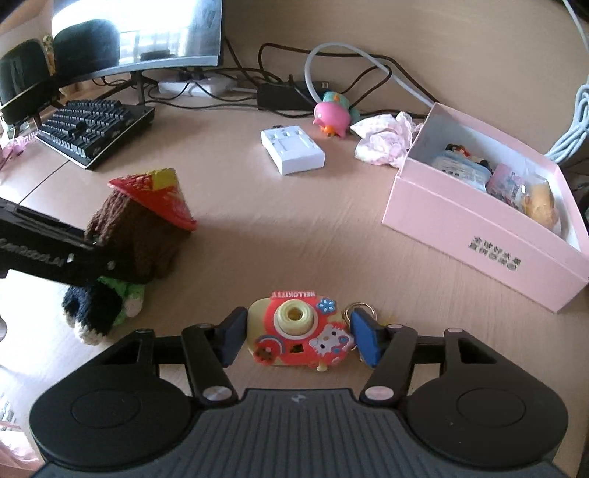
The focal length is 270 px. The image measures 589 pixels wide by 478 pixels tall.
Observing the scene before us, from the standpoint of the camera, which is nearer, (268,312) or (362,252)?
(268,312)

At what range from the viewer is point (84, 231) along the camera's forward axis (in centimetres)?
15.7

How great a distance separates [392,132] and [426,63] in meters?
0.151

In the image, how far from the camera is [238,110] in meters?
0.383

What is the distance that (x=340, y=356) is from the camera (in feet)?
0.411

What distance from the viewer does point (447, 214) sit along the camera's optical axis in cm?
18.2

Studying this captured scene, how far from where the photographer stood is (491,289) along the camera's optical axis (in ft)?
0.614

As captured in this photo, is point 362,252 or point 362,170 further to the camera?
point 362,170

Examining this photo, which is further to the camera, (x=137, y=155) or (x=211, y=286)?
(x=137, y=155)

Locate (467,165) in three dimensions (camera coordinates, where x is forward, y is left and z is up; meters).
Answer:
(0.220, -0.162, 0.084)

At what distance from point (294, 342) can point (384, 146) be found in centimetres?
23.7

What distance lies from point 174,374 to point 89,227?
116 millimetres

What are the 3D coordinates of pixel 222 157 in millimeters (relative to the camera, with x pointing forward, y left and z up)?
(292, 88, 109)

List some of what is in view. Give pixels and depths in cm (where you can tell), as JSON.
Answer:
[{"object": "black keyboard", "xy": [94, 127], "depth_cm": 30.0}, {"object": "flat white plastic adapter", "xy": [292, 150], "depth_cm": 26.9}, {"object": "open pink cardboard box", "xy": [459, 235], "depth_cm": 18.6}, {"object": "doll", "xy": [136, 228], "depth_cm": 15.0}, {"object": "smooth pink bird toy", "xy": [331, 116], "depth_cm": 30.9}, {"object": "curved monitor", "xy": [136, 33]}]

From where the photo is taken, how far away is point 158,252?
16.4 centimetres

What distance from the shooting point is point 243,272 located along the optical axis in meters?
0.194

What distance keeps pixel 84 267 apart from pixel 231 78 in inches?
18.64

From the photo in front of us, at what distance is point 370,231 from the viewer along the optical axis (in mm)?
223
